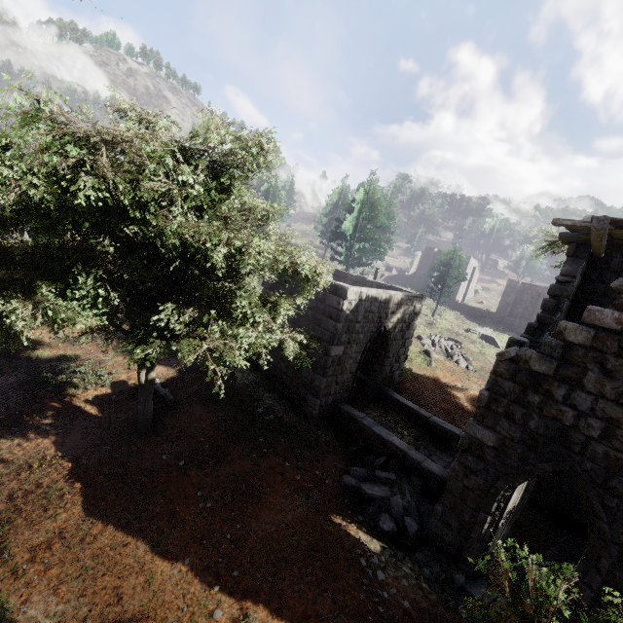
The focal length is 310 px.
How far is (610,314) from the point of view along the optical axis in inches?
233

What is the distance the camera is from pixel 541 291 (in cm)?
3525

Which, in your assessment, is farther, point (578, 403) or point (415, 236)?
point (415, 236)

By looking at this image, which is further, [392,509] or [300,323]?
[300,323]

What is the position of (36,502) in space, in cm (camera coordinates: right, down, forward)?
(-581, 404, 658)

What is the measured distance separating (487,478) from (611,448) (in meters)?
2.53

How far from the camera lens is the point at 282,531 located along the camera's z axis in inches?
283

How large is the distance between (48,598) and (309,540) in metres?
4.81

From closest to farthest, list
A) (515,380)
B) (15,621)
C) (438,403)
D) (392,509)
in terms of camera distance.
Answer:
(15,621), (515,380), (392,509), (438,403)

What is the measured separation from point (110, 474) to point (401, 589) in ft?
23.6

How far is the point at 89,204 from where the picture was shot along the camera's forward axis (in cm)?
477

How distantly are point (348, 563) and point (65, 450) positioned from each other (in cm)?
761

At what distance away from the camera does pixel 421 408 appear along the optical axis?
13406 mm

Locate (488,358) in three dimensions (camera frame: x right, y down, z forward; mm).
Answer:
(14304, 3822, 25219)

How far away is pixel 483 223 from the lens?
243 feet

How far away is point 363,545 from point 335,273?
13.1 m

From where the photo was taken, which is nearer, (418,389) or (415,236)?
(418,389)

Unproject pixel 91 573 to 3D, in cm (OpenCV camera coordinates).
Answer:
(-397, 475, 564)

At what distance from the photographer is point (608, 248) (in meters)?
8.76

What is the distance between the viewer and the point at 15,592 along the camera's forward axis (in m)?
5.21

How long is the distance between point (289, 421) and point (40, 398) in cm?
786

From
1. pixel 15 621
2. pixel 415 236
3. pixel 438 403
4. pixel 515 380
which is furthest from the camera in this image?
pixel 415 236

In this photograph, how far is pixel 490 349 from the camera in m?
27.3
